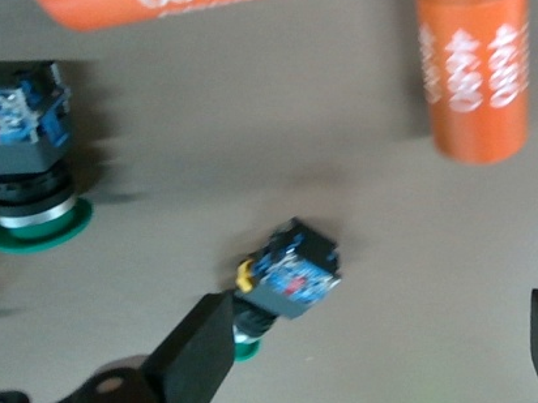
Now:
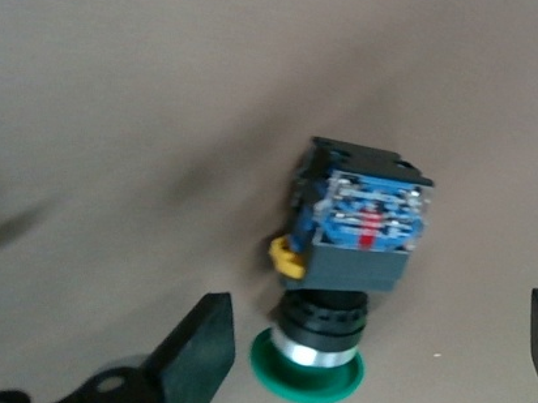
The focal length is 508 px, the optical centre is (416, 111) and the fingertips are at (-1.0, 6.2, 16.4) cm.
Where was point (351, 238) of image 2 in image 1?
[280, 287]
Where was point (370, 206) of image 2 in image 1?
[297, 277]
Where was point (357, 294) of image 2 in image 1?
[272, 313]
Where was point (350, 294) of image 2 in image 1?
[269, 311]
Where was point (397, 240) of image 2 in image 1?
[306, 298]
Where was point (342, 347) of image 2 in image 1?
[252, 335]
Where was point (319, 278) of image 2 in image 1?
[255, 297]
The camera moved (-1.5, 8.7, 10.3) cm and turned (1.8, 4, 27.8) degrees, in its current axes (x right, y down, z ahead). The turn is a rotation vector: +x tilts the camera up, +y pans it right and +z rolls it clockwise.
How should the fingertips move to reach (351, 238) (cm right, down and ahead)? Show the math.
In image 1: (280, 287)
Lens distortion: small
With the camera's turn undone = (280, 287) rotated by (-1.8, -4, -27.8) degrees = (346, 360)
Parallax in y = 360 − 238 = 122 px
Pixels from centre = 360 − 111 = 249 px
Depth = (focal length × move down − pixels from centre × move ahead) ÷ parallax = (508 × 8.7 − 249 × 10.3) ÷ 122 = (4419.6 − 2564.7) ÷ 122 = 1854.9 ÷ 122 = 15.2 cm
Right of the camera = (x − centre x) × depth ÷ focal length = (351 − 416) × 15.2 ÷ 508 = -1.9 cm
Down from the camera = (y − centre y) × depth ÷ focal length = (238 − 111) × 15.2 ÷ 508 = 3.8 cm
From the fingertips = (right, down, depth) − fingertips = (-1.9, 3.8, 15.2) − (-1.0, 6.2, 16.4) = (-0.9, -2.4, -1.2) cm
Between the fingers? no
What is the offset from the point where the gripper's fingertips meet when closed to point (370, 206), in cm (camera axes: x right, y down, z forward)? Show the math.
In image 1: (297, 277)
Lens distortion: small
With the camera's turn undone = (297, 277) rotated by (-1.8, -4, -27.8) degrees = (357, 343)
Parallax in y = 343 − 206 = 137 px
Pixels from centre = 343 − 111 = 232 px
Depth = (focal length × move down − pixels from centre × move ahead) ÷ parallax = (508 × 8.7 − 232 × 10.3) ÷ 137 = (4419.6 − 2389.6) ÷ 137 = 2030 ÷ 137 = 14.8 cm
Right of the camera = (x − centre x) × depth ÷ focal length = (370 − 416) × 14.8 ÷ 508 = -1.3 cm
Down from the camera = (y − centre y) × depth ÷ focal length = (206 − 111) × 14.8 ÷ 508 = 2.8 cm
From the fingertips = (right, down, depth) − fingertips = (-1.3, 2.8, 14.8) − (-1.0, 6.2, 16.4) = (-0.3, -3.4, -1.6) cm
Between the fingers? no
